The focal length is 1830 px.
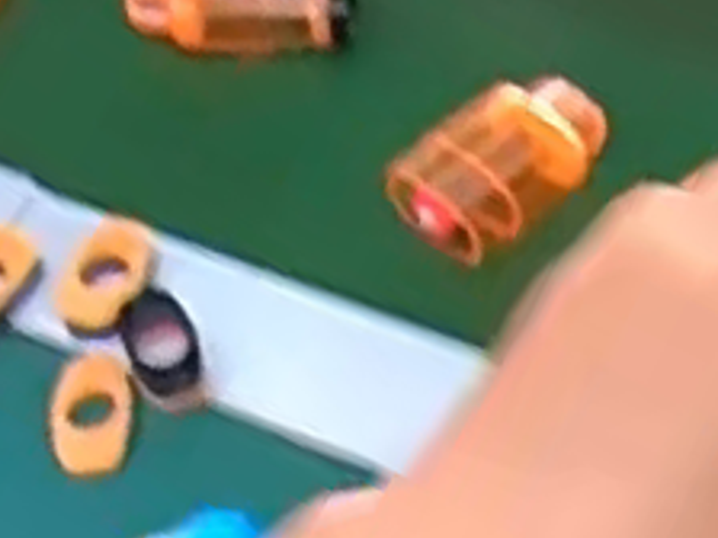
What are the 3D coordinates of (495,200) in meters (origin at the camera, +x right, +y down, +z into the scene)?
(0.037, -0.019, 0.498)

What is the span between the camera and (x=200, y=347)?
1.530 ft

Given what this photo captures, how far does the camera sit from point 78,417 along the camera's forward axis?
46.4 centimetres

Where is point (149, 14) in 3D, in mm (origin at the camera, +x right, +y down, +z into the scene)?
(-62, -75, 557)

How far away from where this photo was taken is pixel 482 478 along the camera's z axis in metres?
0.325

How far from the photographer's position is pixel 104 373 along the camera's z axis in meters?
0.471

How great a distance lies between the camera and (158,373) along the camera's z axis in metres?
0.468

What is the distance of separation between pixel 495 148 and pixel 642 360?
182 millimetres

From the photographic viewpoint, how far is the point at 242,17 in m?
0.557

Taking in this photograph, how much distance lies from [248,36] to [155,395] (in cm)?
13.8

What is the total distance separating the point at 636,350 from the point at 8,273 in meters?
0.215

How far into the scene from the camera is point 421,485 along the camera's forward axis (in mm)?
328

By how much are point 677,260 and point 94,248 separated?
0.650ft

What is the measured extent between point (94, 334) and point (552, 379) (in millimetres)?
181

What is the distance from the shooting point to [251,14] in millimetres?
557

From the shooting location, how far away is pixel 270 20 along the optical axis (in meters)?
0.556

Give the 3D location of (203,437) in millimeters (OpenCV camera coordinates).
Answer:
(-39, 43, 465)
